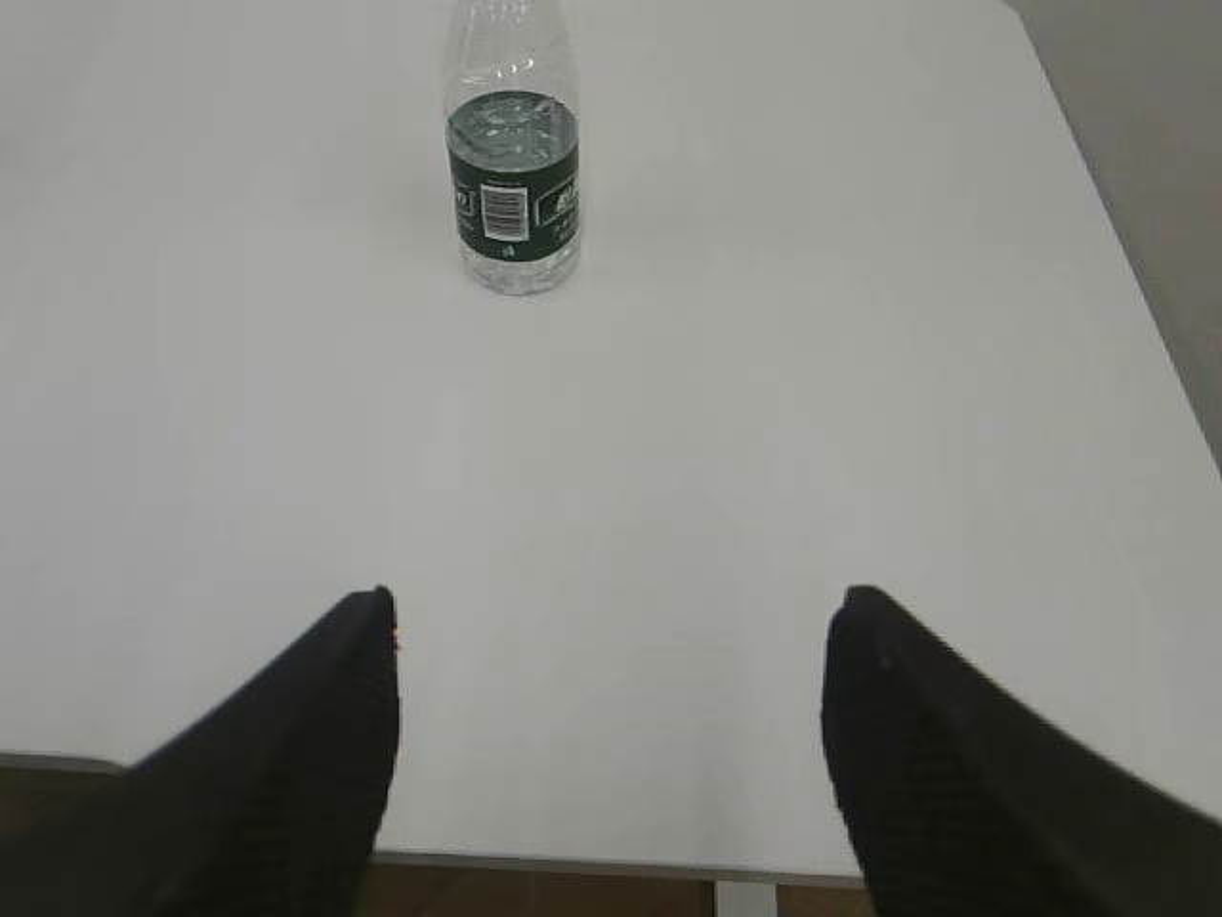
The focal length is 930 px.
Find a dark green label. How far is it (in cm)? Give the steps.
Position in the image: (516, 214)
Endpoints: (453, 177), (575, 177)
Apparent size = 575 - 453 = 122 px
True size: about 5.6 cm
Depth = focal length * true size / apparent size = 930 * 5.6 / 122 = 42.7 cm
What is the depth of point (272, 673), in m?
0.094
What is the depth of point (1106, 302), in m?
0.495
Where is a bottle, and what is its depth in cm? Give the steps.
Position in the image: (510, 71)
Endpoints: (450, 147), (578, 145)
Apparent size = sqrt((578 - 450)^2 + (147 - 145)^2) = 128 px
True size: about 5.7 cm
Depth = focal length * true size / apparent size = 930 * 5.7 / 128 = 41.4 cm
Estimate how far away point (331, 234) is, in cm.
49.3
